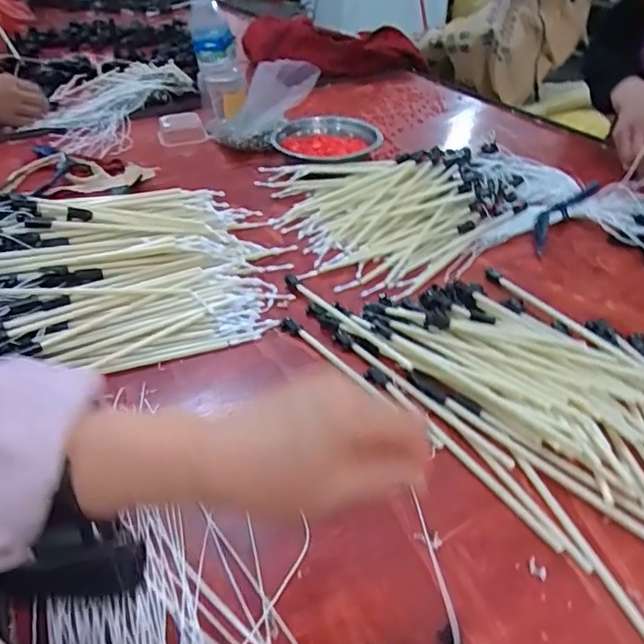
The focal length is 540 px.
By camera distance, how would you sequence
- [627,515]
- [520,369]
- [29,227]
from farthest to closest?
1. [29,227]
2. [520,369]
3. [627,515]

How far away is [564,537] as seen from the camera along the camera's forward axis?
1.195ft

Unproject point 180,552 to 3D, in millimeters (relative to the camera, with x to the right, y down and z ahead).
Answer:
(-91, 149, 351)

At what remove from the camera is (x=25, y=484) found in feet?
0.804

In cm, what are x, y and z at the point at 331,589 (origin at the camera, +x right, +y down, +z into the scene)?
(0.6, 16.7, 34.0)

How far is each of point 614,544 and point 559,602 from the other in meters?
0.062

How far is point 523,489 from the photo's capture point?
15.44 inches

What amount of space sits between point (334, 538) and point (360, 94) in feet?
3.386

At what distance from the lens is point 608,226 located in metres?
0.663

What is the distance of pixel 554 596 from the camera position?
0.334m

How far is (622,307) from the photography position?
1.855 ft

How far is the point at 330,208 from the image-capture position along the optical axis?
697mm

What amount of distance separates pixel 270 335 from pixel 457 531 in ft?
0.831

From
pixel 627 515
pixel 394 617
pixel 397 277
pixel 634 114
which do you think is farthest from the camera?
pixel 634 114

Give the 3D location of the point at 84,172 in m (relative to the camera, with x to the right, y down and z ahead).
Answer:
(-0.341, -0.216, 0.783)

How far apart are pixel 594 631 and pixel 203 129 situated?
35.26 inches

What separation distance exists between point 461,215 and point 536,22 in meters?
1.283

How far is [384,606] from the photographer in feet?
1.089

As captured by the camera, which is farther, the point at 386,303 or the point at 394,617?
the point at 386,303

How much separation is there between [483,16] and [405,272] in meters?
1.502

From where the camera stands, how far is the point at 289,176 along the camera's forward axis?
768mm

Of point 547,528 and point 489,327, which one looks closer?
point 547,528

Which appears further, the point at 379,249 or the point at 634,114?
the point at 634,114
